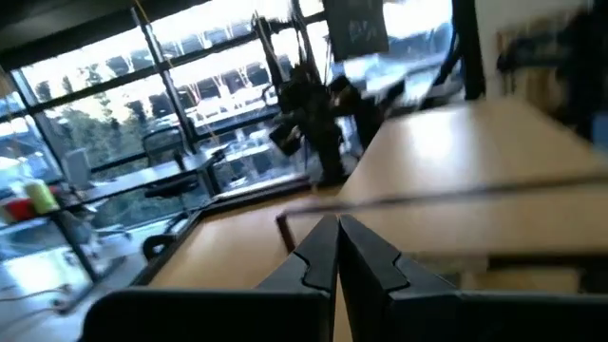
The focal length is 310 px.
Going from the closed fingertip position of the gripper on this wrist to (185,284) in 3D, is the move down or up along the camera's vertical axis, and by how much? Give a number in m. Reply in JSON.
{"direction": "down", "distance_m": 0.165}

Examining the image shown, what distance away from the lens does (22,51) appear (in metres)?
2.862

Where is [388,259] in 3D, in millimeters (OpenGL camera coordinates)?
(19, -20, -71)

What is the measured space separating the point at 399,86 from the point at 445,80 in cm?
71.2

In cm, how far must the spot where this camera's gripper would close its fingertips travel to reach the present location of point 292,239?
10.4

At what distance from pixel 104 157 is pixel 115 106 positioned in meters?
0.553

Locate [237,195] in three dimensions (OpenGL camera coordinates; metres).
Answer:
(-0.194, -0.059, -0.857)

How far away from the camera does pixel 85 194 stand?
94.12 inches

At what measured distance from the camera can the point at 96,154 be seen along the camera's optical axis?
3245mm

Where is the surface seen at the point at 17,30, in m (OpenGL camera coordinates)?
(-2.503, 1.240, -2.644)

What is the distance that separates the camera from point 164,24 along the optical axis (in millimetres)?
3067

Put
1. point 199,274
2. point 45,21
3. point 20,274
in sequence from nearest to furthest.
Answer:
point 199,274 < point 45,21 < point 20,274

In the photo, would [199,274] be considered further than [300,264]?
Yes

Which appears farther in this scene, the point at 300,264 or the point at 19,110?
the point at 19,110

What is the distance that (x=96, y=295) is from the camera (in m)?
2.382

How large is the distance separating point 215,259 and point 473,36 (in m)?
0.703

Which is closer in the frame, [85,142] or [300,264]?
[300,264]

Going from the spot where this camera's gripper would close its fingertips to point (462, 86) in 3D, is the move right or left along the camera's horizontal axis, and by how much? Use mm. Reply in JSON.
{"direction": "right", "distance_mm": 350}

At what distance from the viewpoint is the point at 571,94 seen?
71.8cm

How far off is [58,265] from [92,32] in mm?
2267

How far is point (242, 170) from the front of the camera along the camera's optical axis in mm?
3492

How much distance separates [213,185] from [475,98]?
1952 mm

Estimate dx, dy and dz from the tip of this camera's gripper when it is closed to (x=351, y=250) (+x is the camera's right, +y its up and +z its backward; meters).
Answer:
(0.002, -0.001, 0.028)

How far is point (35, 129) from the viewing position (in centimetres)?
297.5

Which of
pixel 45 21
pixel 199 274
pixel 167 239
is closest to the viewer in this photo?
pixel 199 274

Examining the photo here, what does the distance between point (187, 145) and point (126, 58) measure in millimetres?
1045

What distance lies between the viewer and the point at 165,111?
325.2 cm
